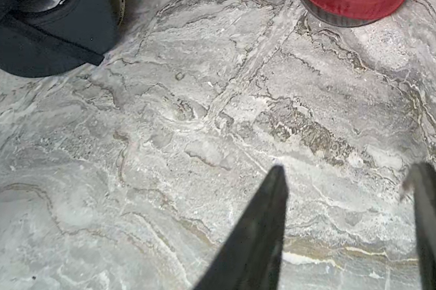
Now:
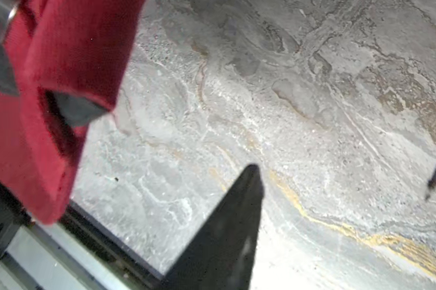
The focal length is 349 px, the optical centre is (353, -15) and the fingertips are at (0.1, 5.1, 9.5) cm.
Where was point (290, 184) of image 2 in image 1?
[199, 226]
